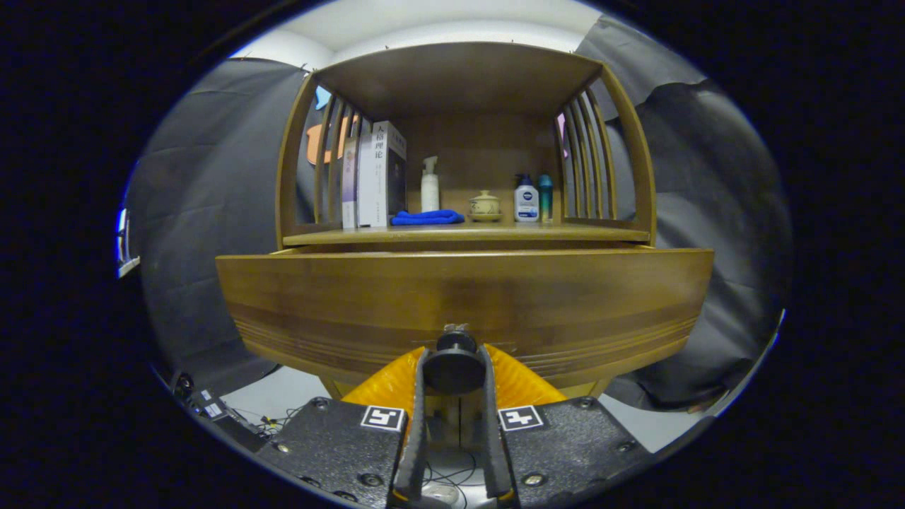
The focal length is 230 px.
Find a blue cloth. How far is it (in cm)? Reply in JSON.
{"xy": [441, 216], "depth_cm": 45.2}
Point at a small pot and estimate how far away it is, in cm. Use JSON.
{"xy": [485, 203], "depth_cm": 50.8}
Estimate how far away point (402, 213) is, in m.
0.46
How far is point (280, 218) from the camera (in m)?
0.25
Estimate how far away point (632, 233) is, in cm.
23.7
